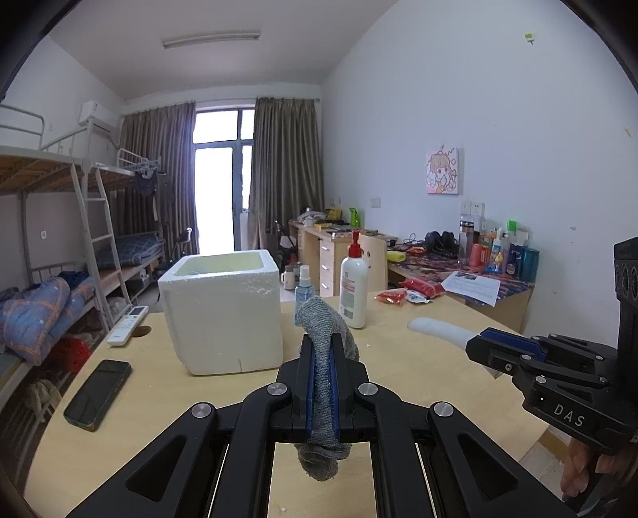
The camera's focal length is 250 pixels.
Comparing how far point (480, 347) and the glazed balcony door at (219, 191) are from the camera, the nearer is point (480, 347).
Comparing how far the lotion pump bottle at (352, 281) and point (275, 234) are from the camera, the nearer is the lotion pump bottle at (352, 281).
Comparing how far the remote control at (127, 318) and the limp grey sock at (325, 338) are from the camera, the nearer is the limp grey sock.
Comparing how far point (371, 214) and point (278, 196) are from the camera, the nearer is point (371, 214).
